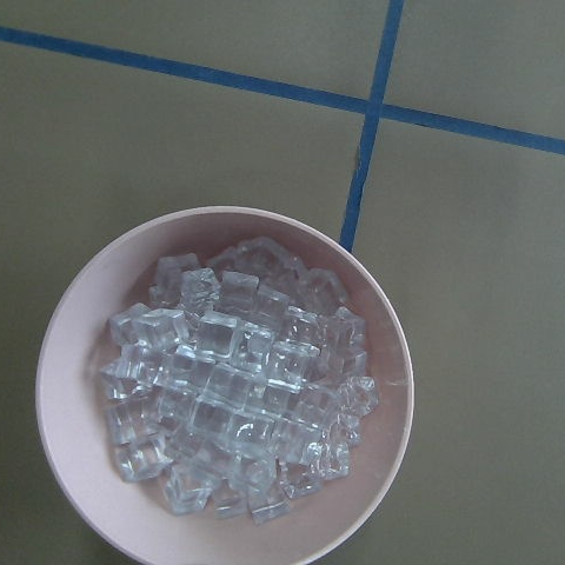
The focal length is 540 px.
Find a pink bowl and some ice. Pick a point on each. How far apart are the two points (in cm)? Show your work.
Pink bowl: at (127, 514), depth ≈ 31.6 cm
Ice: at (143, 459), depth ≈ 33.7 cm
Offset across the image ≈ 2.5 cm
Depth offset = 33.7 - 31.6 = 2.1 cm
Distance = sqrt(offset across the image^2 + depth offset^2) = sqrt(2.5^2 + 2.1^2) = 3.3 cm
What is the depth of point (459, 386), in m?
0.388
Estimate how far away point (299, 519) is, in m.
0.331
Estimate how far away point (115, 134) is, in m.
0.386
